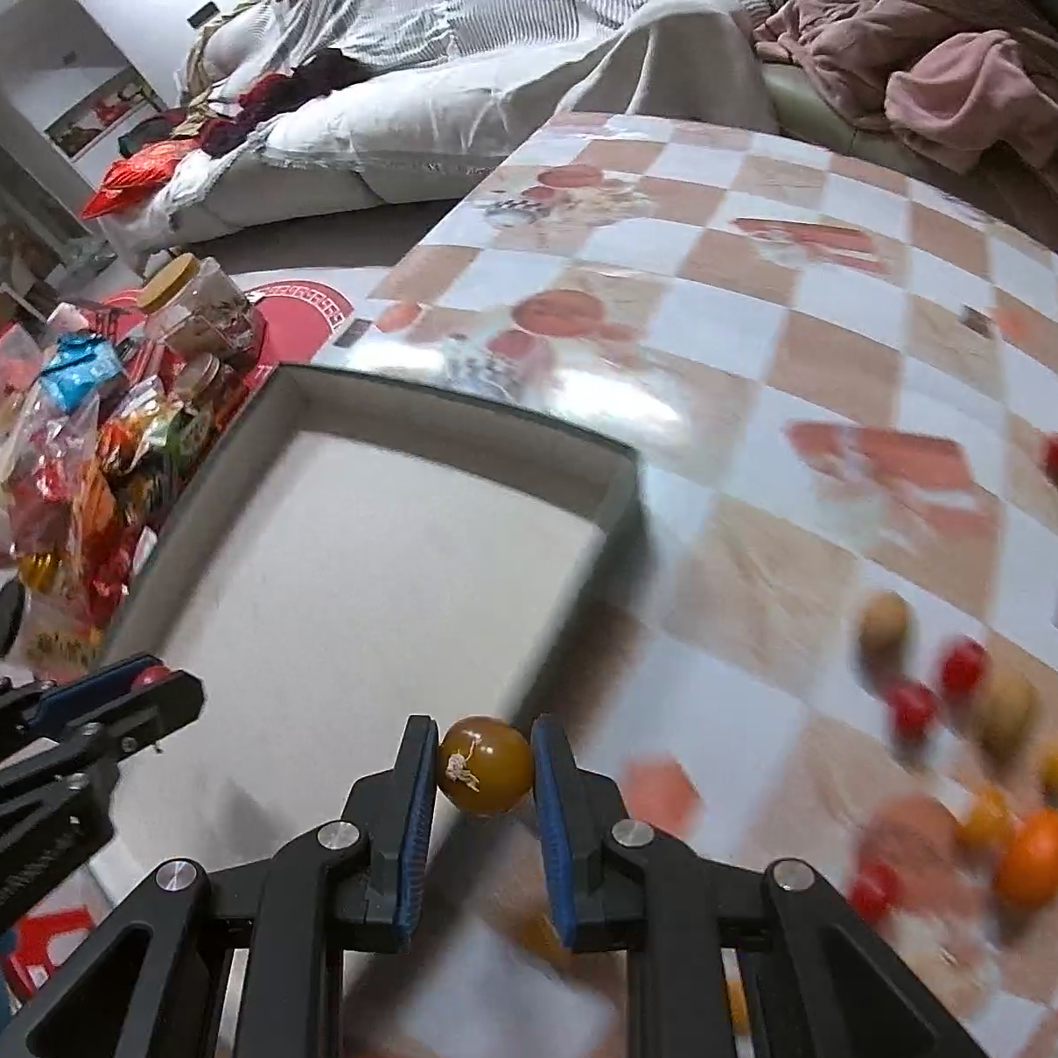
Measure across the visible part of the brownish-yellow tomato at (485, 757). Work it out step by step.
Actual size ~ 2.2 cm
Endpoints: (485, 716), (485, 816)
Apparent size = 816 - 716 = 100 px
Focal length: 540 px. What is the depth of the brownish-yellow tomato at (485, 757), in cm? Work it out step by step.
Depth = focal length * actual size / apparent size = 540 * 2.2 / 100 = 11.9 cm
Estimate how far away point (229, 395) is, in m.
0.63
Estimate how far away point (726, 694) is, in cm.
17.4
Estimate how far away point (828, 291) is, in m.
0.21
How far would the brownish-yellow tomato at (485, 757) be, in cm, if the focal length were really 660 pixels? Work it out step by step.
Depth = focal length * actual size / apparent size = 660 * 2.2 / 100 = 14.5 cm
